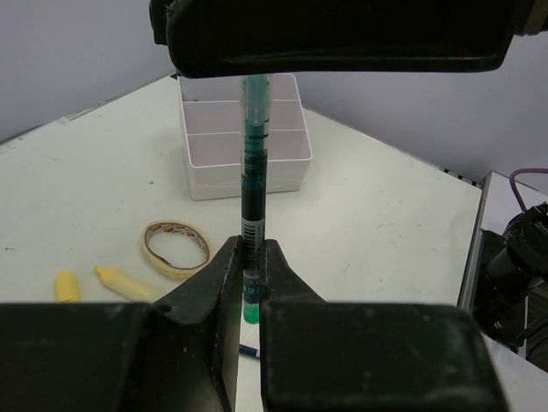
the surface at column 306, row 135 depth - 21.8 inches
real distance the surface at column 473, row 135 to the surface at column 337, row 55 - 28.7 inches
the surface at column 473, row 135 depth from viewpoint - 27.3 inches
